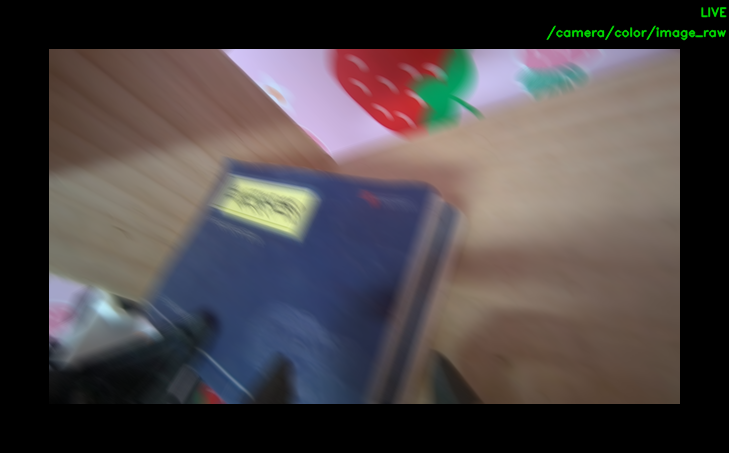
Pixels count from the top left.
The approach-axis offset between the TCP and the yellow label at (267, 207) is 4 inches.
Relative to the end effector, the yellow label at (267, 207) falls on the left.
